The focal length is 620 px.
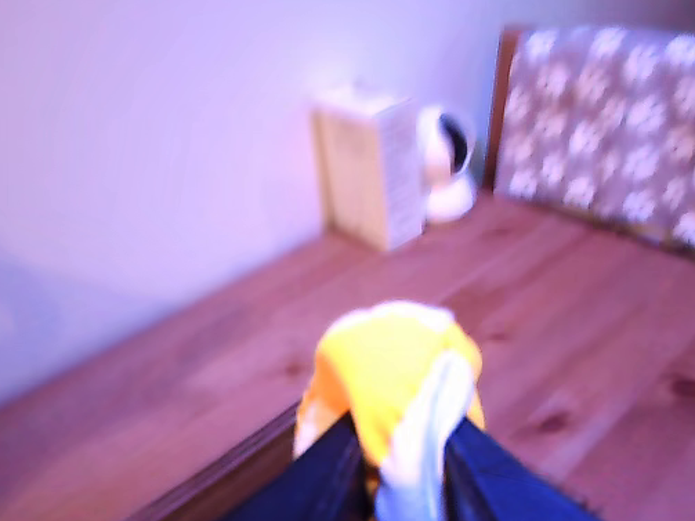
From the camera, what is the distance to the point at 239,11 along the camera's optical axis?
0.507 meters

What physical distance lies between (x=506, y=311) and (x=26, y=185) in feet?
1.187

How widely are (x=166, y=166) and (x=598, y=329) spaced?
14.21 inches

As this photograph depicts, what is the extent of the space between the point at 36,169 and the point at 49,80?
64mm

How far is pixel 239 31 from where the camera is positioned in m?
0.514

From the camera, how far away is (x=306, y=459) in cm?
9.9

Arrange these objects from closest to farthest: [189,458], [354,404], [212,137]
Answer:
[354,404]
[189,458]
[212,137]

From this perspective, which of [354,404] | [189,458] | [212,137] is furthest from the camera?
[212,137]

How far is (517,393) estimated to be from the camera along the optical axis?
404 millimetres

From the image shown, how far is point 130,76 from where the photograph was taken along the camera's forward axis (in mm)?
479

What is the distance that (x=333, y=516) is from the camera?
0.085 meters

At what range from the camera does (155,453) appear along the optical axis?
391mm

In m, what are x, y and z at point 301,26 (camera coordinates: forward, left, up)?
(0.541, 0.038, 0.199)

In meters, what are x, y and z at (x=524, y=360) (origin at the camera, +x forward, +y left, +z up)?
(0.423, -0.122, -0.069)

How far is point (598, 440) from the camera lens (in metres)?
0.373

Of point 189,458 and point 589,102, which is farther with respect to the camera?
point 589,102

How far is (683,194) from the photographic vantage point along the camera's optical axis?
1.892ft

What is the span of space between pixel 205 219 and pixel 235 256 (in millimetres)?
50

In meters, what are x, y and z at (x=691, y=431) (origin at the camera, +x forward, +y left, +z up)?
(0.373, -0.211, -0.105)

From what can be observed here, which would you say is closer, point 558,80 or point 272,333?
point 272,333

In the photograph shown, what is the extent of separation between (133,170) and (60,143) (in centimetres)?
5.7

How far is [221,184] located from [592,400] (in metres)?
0.346
